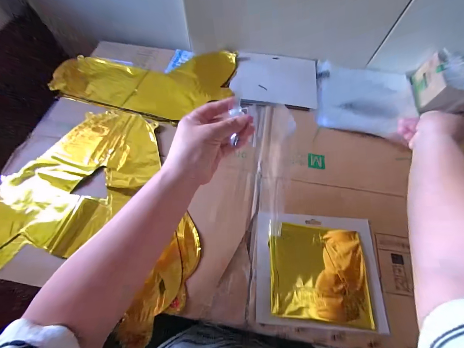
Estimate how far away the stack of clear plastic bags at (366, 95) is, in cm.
46.6
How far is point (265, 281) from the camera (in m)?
0.316
